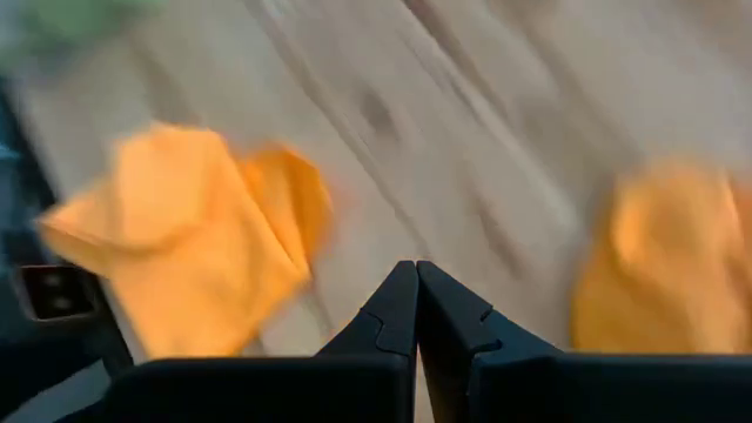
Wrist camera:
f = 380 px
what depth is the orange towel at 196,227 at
approximately 25.6 centimeters

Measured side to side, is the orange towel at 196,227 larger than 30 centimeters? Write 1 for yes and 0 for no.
0

